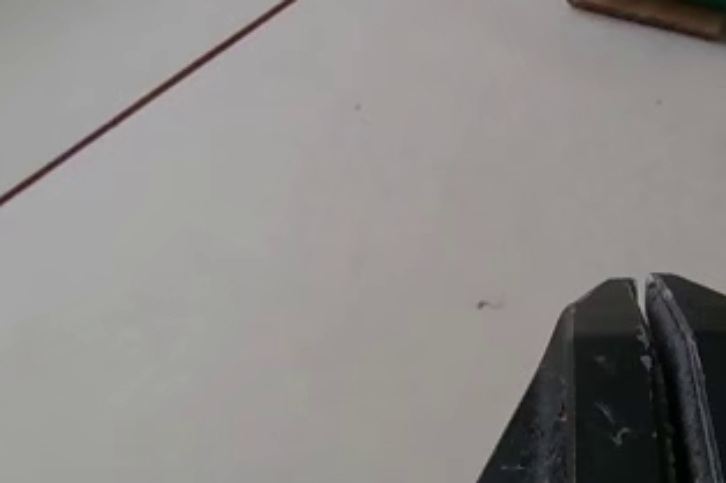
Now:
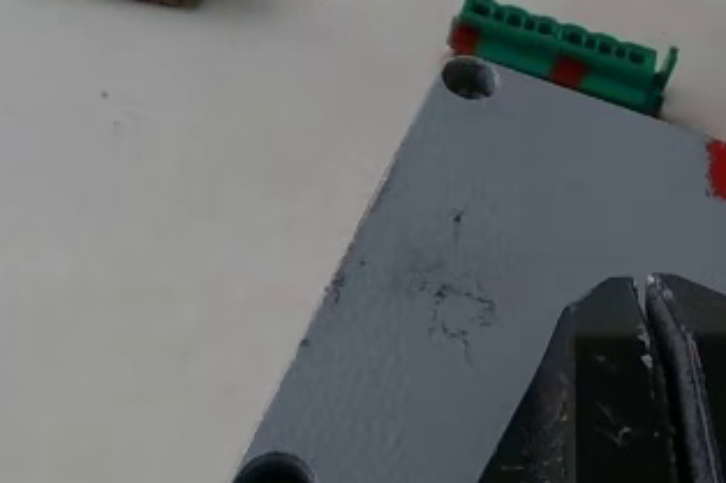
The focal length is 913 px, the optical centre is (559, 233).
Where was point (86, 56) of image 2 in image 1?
[654, 74]
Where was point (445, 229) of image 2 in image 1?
out of view
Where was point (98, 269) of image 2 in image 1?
[676, 229]
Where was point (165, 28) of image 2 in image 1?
[706, 57]
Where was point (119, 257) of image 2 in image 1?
[690, 223]
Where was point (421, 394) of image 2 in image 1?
out of view
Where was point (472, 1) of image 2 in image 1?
out of view
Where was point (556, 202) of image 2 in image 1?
out of view
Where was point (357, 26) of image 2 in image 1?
out of view
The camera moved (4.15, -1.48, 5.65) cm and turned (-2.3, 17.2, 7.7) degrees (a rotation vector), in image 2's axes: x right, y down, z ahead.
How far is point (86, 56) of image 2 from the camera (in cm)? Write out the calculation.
Same point in image 1: (654, 74)
Lens distortion: small
Without the rotation = (654, 74) rotated by (2.3, -17.2, -7.7) degrees = (352, 40)
Parallax in x = 352 - 86 = 266 px
Pixels from centre = 352 - 559 = -207 px
Depth = (focal length · move right - pixels from centre · move ahead) / parallax = (913 · 4.15 - (-207) · 5.65) / 266 = (3788.95 - (-1169.55)) / 266 = 4958.5 / 266 = 18.6 cm
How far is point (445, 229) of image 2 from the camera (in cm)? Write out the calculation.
Same point in image 1: out of view, so can't triangulate
Depth by eye ≈ 11.0 cm
